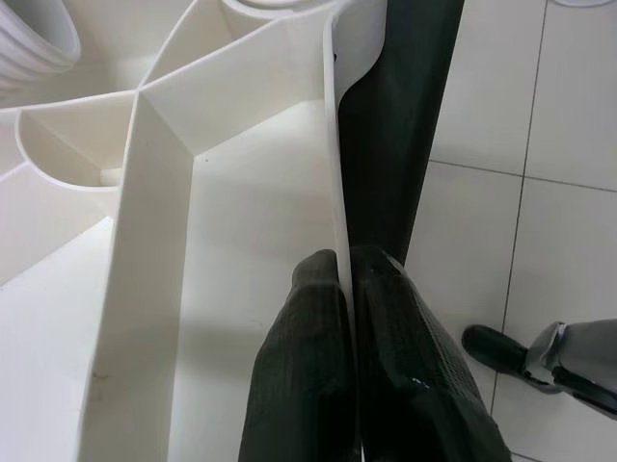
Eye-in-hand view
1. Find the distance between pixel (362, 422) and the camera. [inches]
2.6 inches
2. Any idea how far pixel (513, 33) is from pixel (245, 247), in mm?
977 millimetres
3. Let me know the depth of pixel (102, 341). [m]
0.098 metres
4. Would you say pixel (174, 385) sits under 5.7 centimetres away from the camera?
nope
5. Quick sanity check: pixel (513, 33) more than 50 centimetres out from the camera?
yep
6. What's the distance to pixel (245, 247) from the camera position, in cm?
13.7 centimetres
